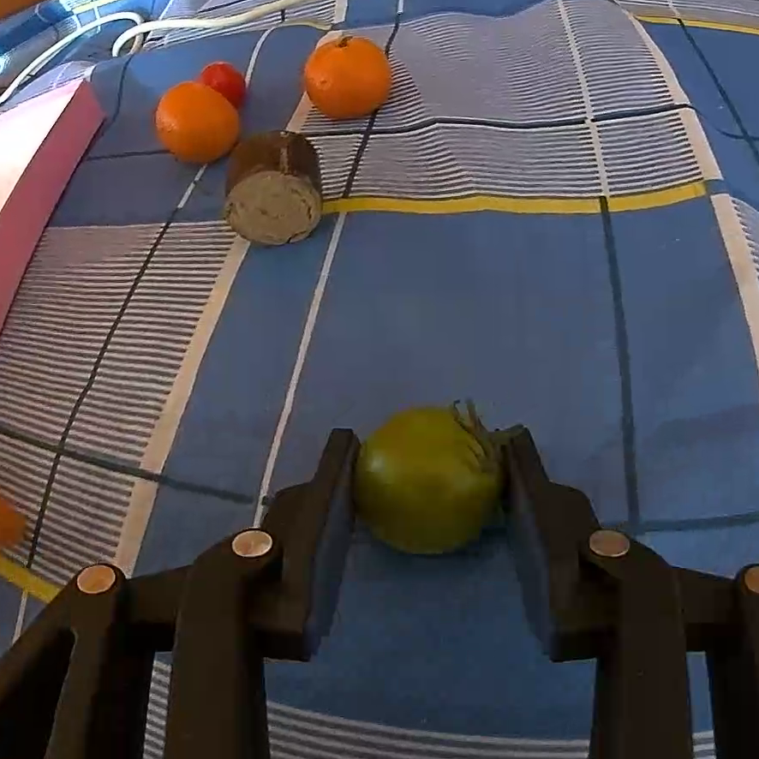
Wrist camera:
1. Picture a shutter sliding down over the image from the top. Which gets covered first: the green fruit at (426, 492) or the small red fruit at (224, 80)?
the small red fruit
2. A person facing the same way as the camera: which side of the brown chunk is the green fruit at (426, 492) on for them, left or right?
right
